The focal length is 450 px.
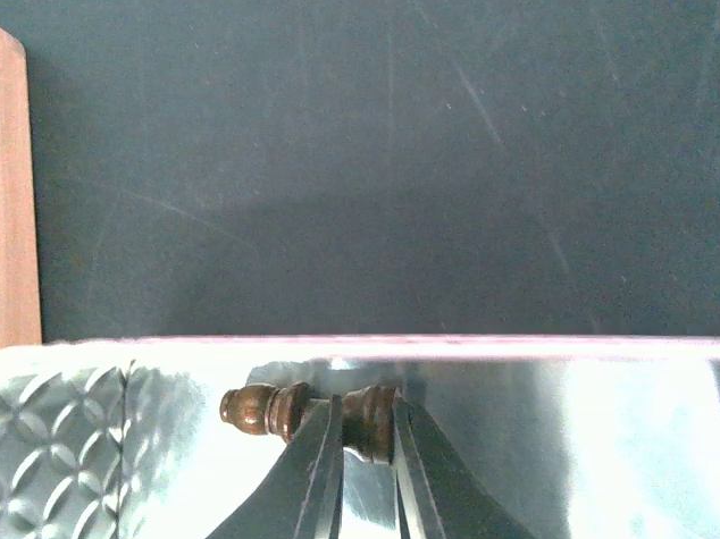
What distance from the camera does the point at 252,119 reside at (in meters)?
0.13

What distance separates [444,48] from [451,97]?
14 mm

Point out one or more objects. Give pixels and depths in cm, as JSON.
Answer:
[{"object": "tin wall", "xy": [564, 429], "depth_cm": 10.2}]

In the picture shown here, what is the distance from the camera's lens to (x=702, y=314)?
102mm

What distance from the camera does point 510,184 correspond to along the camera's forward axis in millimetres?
113

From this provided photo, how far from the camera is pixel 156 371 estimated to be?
0.391 ft

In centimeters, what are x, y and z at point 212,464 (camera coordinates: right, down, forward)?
(-3.8, 5.1, 11.5)

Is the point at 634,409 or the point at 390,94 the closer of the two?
the point at 634,409

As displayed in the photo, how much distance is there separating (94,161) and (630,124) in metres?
0.15

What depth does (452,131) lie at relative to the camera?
11.7 cm

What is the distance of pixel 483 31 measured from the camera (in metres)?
0.12

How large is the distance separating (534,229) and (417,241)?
0.03 m

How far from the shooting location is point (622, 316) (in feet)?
0.34

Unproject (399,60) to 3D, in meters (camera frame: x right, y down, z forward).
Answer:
(0.011, -0.058, 0.123)

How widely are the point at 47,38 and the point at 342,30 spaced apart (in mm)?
101

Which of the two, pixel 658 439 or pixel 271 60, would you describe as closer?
pixel 658 439

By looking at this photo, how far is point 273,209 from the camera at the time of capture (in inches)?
4.86

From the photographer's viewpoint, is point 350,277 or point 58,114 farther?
point 58,114
